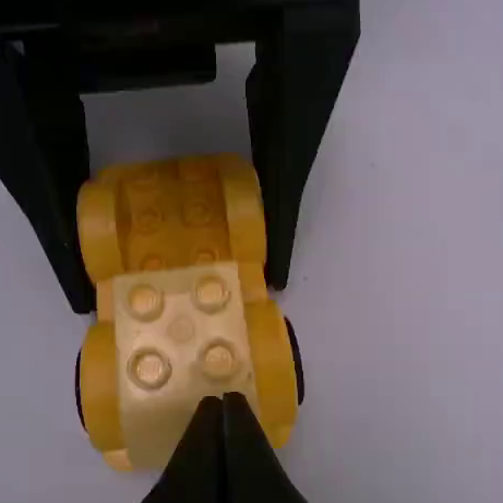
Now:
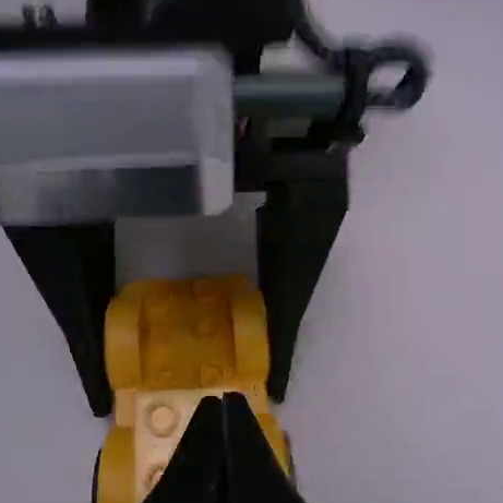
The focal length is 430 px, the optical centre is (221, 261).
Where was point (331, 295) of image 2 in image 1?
[328, 182]
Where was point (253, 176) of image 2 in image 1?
[235, 13]
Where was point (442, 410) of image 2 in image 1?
[449, 297]
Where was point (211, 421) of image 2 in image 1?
on the gripper
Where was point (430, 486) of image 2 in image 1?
[435, 372]
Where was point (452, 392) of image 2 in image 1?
[460, 278]
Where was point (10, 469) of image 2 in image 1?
out of view
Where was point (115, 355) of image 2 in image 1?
[88, 246]
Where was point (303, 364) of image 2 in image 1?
[300, 256]
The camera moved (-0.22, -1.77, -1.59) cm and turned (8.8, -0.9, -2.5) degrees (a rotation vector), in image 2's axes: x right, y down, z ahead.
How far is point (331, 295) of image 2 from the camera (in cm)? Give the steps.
In image 1: (328, 182)
Lens distortion: small
Without the rotation = (328, 182) rotated by (-8.8, 0.9, 2.5) degrees = (335, 254)
Parallax in y = 254 − 295 = -41 px
Pixels from centre = 254 − 261 = -7 px
Depth = (focal length × move down − pixels from centre × move ahead) / parallax = (430 × (-1.77) − (-7) × (-1.59)) / (-41) = (-761.1 − 11.13) / (-41) = -772.23 / (-41) = 18.8 cm
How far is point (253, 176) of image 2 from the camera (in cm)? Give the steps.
In image 1: (235, 13)
Lens distortion: small
Without the rotation = (235, 13) rotated by (-8.8, 0.9, 2.5) degrees = (249, 95)
Parallax in y = 95 − 176 = -81 px
Pixels from centre = 95 − 261 = -166 px
Depth = (focal length × move down − pixels from centre × move ahead) / parallax = (430 × (-1.77) − (-166) × (-1.59)) / (-81) = (-761.1 − 263.94) / (-81) = -1025.04 / (-81) = 12.7 cm
